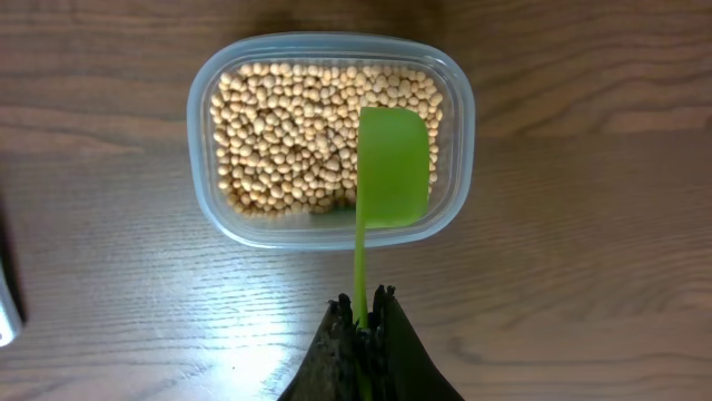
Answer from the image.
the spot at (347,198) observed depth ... 0.241 m.
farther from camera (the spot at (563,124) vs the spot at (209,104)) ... The spot at (563,124).
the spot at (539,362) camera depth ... 0.348 m.
